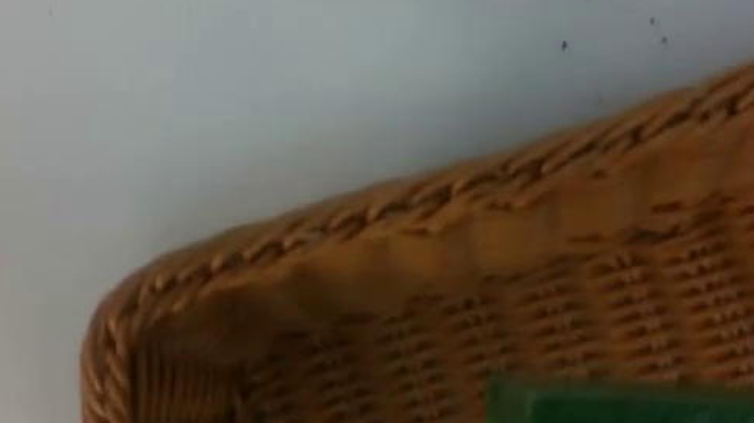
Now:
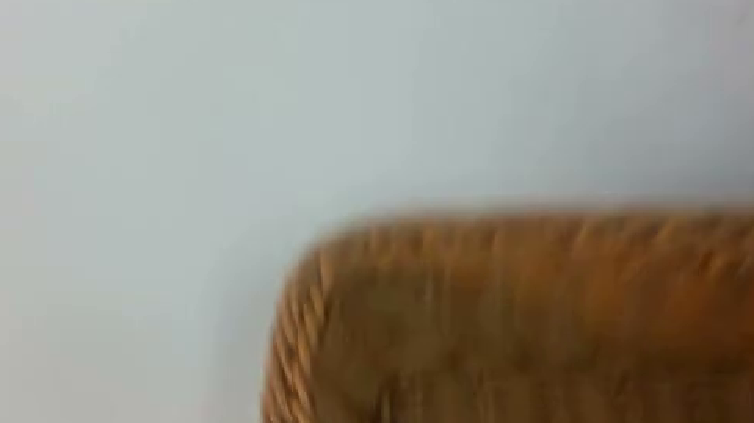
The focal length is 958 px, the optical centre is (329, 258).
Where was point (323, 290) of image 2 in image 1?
[119, 354]
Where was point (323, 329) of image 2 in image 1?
[136, 388]
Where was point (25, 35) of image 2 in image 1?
out of view
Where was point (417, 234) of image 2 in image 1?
[201, 262]
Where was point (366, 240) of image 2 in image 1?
[149, 284]
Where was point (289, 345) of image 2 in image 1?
[102, 419]
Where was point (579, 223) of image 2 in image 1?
[366, 204]
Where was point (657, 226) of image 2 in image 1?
[448, 185]
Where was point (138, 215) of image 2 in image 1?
out of view
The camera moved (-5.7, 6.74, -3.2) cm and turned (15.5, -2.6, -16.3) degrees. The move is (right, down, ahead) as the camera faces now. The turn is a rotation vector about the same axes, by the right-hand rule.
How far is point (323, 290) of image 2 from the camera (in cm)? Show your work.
In image 1: (119, 354)
Lens distortion: small
Corrected for the turn = (119, 354) rotated by (-15.5, 2.6, 16.3) degrees = (96, 562)
Shift in y = 562 - 290 = 272 px
Pixels from centre = 562 - 258 = 304 px
Depth = (focal length * move down - pixels from centre * move ahead) / shift = (958 * 6.74 - 304 * (-3.2)) / 272 = (6456.92 - (-972.8)) / 272 = 7429.72 / 272 = 27.3 cm
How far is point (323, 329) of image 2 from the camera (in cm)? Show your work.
In image 1: (136, 388)
Lens distortion: small
Corrected for the turn = (136, 388) rotated by (-15.5, 2.6, 16.3) degrees = (100, 604)
Shift in y = 604 - 329 = 275 px
Pixels from centre = 604 - 258 = 346 px
Depth = (focal length * move down - pixels from centre * move ahead) / shift = (958 * 6.74 - 346 * (-3.2)) / 275 = (6456.92 - (-1107.2)) / 275 = 7564.12 / 275 = 27.5 cm
